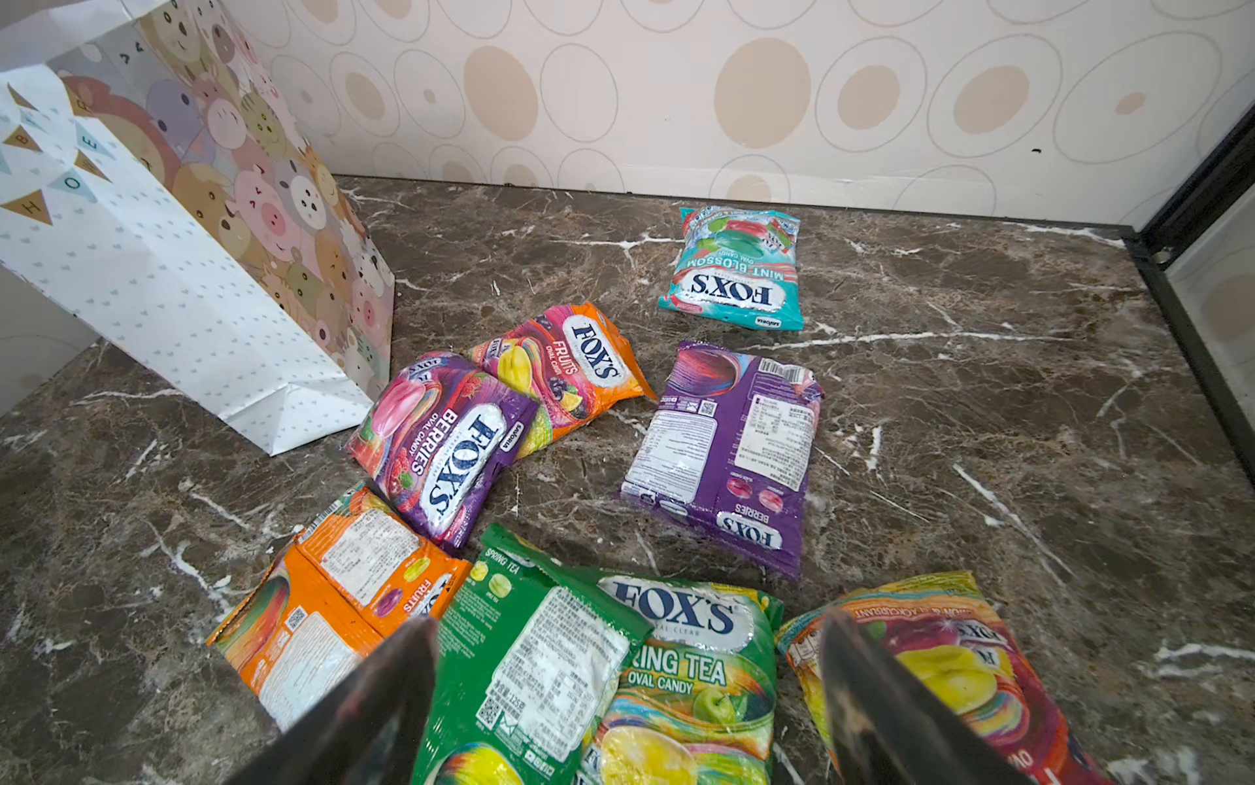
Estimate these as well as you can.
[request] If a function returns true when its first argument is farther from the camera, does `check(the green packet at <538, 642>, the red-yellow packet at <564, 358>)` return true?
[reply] no
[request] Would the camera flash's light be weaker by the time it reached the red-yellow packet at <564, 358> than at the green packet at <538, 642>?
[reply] yes
